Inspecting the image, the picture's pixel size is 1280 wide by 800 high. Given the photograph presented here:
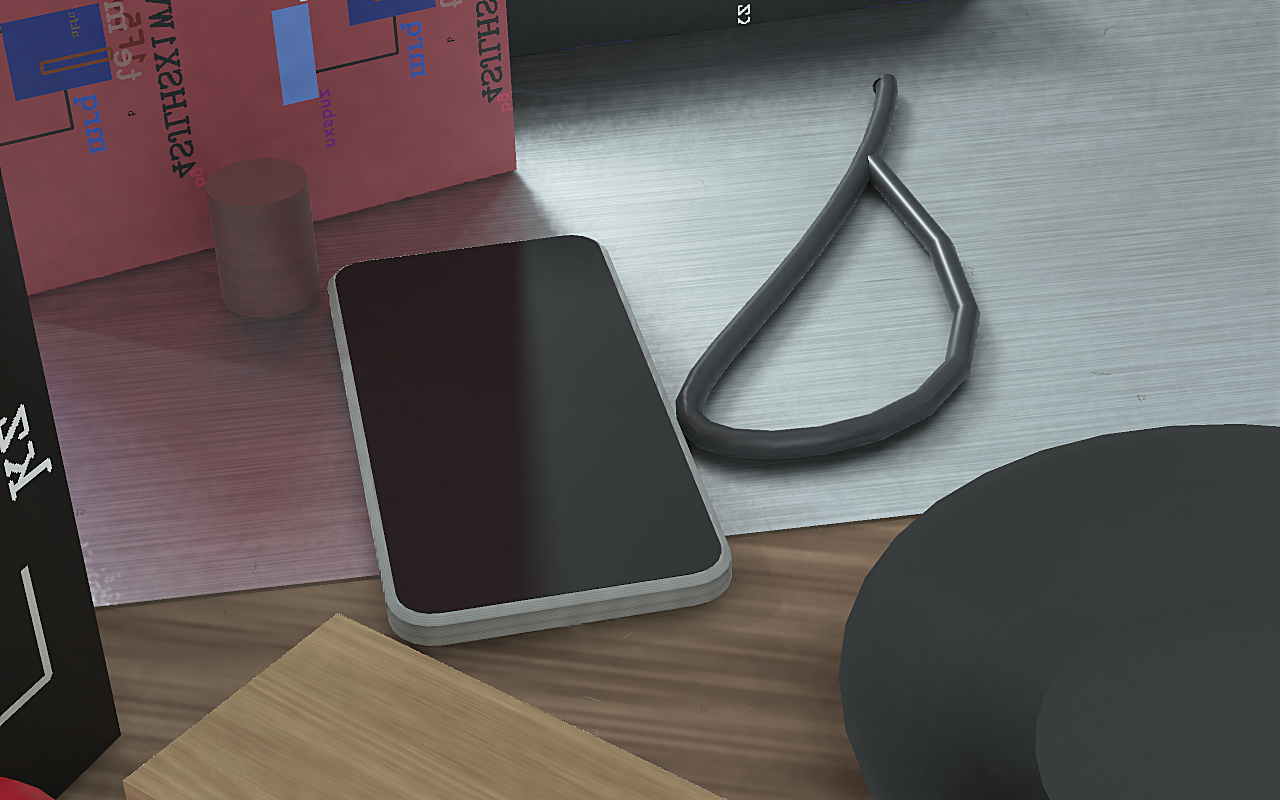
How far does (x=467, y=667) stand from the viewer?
429 millimetres

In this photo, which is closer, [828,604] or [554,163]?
[828,604]

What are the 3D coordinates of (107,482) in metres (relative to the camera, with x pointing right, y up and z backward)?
(-0.118, -0.018, -0.483)

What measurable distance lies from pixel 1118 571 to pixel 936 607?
0.144ft

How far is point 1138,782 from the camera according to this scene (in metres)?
0.392

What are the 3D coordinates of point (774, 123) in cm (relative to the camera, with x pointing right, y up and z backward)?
(3.8, 7.9, -62.1)

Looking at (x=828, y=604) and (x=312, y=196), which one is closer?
(x=828, y=604)

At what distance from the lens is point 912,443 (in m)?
0.487

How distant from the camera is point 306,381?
51.5 centimetres

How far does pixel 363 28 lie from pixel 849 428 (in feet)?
0.565

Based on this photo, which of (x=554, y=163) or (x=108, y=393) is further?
(x=554, y=163)

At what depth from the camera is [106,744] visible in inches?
16.10

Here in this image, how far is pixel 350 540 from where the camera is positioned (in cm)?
46.3

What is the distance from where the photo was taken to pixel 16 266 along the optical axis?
35.5 centimetres

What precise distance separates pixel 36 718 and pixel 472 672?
85 millimetres

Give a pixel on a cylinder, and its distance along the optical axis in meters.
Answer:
[264, 237], 0.527 meters

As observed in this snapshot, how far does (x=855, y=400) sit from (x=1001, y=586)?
0.286 feet

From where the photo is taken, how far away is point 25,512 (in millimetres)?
371
